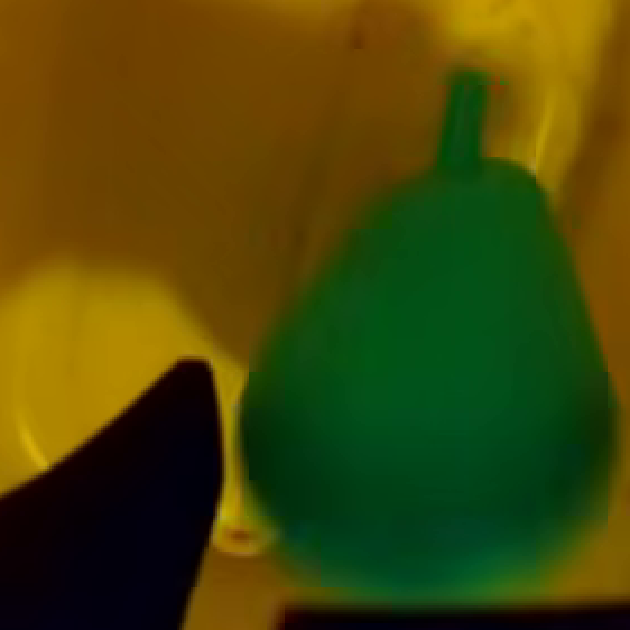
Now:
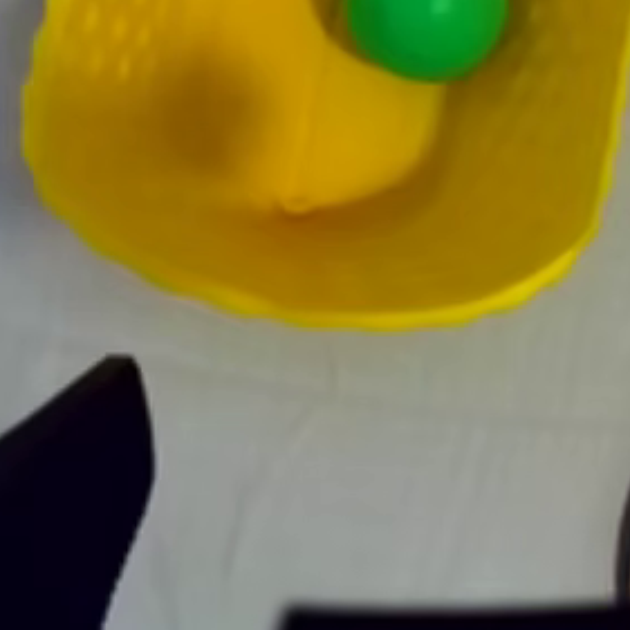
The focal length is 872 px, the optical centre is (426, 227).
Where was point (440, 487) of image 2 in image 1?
out of view
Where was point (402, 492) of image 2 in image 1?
out of view
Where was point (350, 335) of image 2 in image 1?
out of view
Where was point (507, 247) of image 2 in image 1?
out of view
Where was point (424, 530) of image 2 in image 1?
out of view
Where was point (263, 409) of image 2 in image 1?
out of view
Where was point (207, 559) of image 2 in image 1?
out of view
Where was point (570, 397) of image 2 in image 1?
out of view
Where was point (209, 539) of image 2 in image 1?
out of view
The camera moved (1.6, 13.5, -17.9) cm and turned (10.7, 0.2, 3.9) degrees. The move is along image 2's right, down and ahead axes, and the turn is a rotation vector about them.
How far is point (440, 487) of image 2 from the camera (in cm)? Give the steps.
Match in image 1: out of view, so can't triangulate
Depth ~ 39.9 cm
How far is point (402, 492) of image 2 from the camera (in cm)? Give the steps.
Match in image 1: out of view, so can't triangulate
Depth ~ 39.6 cm
